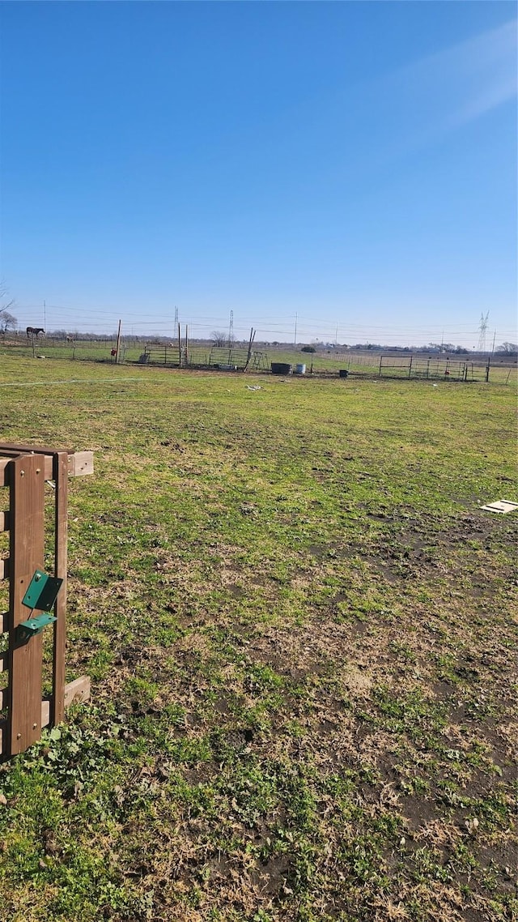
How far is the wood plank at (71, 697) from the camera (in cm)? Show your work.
Edge pixels: (41, 715), (90, 683)
Real size ≈ 30.9 cm
Size in the image = √((90 - 41)² + (715 - 683)²) = 59 px
Focal length ≈ 510 px
Depth = focal length × real size / size in the image = 510 × 30.9 / 59 = 267.1 cm
